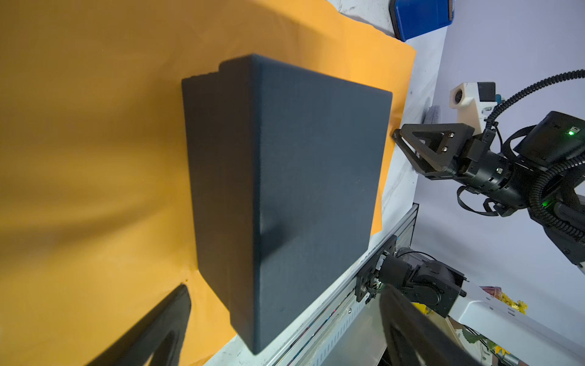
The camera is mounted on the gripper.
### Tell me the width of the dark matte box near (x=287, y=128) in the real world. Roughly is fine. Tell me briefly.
The dark matte box near (x=287, y=128) measures 6 inches across.

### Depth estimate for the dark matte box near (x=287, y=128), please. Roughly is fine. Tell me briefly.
The camera is separated from the dark matte box near (x=287, y=128) by 4 inches.

